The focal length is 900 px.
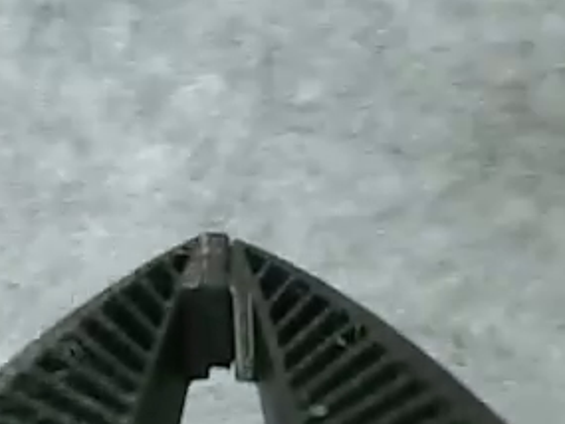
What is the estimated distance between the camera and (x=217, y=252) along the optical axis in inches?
5.07

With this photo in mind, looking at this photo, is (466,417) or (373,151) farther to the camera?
(373,151)

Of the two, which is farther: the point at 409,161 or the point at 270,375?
the point at 409,161

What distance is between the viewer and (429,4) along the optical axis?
20.0 centimetres

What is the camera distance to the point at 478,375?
0.709 feet

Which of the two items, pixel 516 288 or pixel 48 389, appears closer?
pixel 48 389

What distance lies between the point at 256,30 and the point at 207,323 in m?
0.099

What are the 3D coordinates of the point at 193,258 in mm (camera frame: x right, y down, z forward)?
(-12, 6, 127)

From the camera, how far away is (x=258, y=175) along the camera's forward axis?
0.684ft

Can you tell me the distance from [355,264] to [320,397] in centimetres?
11.5

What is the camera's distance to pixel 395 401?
0.318 ft

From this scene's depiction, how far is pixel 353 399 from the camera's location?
97 mm

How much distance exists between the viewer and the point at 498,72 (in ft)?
0.664

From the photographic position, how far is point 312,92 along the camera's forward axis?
20.4 centimetres

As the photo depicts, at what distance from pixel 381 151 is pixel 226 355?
0.095m

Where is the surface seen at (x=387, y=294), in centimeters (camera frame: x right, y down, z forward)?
(2.4, 1.9, 21.3)

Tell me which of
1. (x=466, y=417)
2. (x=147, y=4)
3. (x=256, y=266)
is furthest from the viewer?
(x=147, y=4)

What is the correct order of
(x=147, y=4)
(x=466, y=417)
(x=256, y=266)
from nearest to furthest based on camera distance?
(x=466, y=417), (x=256, y=266), (x=147, y=4)

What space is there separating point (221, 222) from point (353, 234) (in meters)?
0.031

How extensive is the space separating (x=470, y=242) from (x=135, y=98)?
8.4 centimetres

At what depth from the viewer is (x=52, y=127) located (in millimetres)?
208

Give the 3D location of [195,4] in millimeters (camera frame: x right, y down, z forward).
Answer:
(-20, -47, 202)

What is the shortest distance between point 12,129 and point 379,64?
86mm
